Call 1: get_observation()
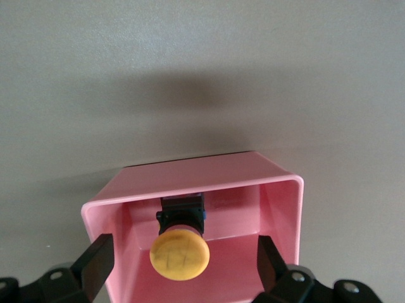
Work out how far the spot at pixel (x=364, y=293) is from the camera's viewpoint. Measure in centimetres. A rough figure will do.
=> about 9 centimeters
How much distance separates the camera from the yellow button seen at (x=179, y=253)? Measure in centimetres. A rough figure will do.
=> about 15 centimeters
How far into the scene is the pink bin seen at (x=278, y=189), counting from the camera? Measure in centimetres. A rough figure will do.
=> about 20 centimeters
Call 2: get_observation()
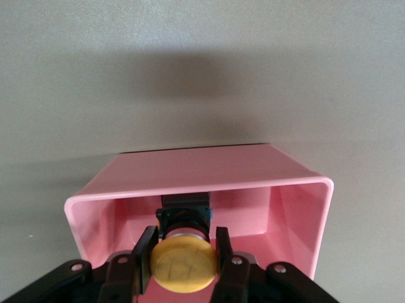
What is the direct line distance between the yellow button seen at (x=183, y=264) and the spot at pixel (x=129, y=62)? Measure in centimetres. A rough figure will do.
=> about 13 centimeters
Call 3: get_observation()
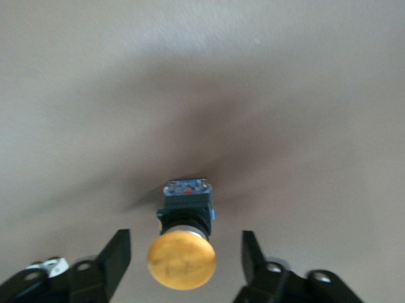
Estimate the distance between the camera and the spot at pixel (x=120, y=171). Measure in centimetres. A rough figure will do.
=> about 20 centimeters
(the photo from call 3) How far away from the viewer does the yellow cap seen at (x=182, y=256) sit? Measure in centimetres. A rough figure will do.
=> about 13 centimeters
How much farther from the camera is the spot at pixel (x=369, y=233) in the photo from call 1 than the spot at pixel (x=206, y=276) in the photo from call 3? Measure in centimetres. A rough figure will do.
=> 15 centimeters
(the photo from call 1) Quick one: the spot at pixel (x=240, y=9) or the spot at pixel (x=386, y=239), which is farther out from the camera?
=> the spot at pixel (x=386, y=239)
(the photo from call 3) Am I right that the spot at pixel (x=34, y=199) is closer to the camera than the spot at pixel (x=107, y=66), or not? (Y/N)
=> N
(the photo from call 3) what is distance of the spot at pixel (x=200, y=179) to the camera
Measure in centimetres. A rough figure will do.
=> about 20 centimeters
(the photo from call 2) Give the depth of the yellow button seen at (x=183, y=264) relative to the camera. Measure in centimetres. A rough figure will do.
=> about 13 centimeters
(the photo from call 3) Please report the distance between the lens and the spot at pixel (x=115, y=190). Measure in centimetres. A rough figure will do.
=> about 20 centimeters
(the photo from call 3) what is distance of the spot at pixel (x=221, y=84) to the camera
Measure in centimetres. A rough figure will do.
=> about 18 centimeters
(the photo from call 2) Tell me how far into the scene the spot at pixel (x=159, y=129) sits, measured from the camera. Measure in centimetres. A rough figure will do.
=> about 18 centimeters
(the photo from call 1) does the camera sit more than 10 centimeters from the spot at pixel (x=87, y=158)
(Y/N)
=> Y
